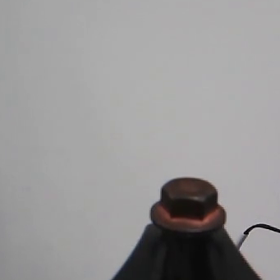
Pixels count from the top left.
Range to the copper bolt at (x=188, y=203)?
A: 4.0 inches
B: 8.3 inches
A
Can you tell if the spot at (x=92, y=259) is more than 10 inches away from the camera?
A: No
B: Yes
B
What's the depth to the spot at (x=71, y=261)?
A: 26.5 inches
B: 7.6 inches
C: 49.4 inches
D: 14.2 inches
A
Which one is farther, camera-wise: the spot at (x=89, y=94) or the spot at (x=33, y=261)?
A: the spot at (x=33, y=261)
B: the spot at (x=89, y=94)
A
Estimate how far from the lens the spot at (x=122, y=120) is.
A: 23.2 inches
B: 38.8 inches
A
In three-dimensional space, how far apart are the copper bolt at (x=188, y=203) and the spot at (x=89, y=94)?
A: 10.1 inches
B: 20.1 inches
B
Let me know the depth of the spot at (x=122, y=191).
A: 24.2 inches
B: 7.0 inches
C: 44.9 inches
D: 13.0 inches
A
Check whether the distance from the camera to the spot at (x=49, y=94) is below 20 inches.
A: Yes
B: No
B
